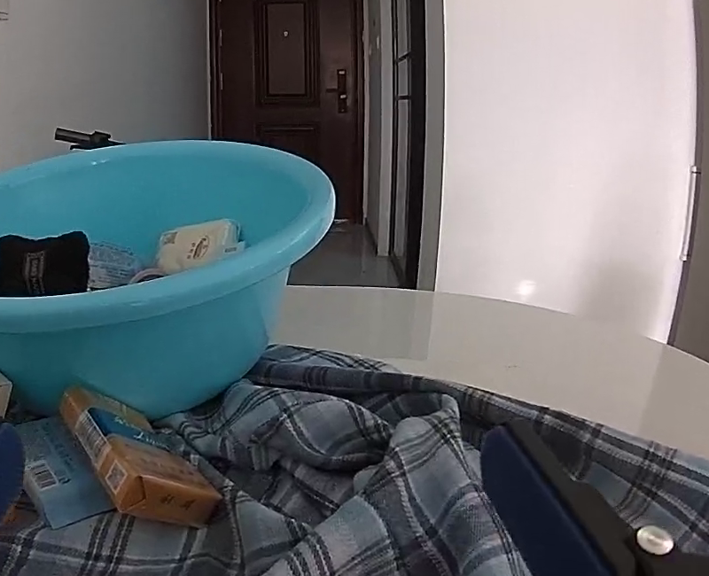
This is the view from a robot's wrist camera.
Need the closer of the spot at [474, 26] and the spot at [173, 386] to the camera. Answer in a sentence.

Comparing the spot at [474, 26] with the spot at [173, 386], the nearer to the camera is the spot at [173, 386].

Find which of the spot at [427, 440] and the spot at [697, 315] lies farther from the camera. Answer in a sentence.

Seen from the camera, of the spot at [427, 440] and the spot at [697, 315] the further one is the spot at [697, 315].

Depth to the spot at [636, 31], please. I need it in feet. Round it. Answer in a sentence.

From the viewpoint of this photo, the spot at [636, 31] is 5 feet away.

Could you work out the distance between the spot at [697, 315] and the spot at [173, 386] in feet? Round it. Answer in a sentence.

The straight-line distance between the spot at [697, 315] and the spot at [173, 386] is 6 feet.

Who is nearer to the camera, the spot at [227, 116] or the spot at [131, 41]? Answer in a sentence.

Of the spot at [227, 116] and the spot at [131, 41], the shallower in depth is the spot at [131, 41].

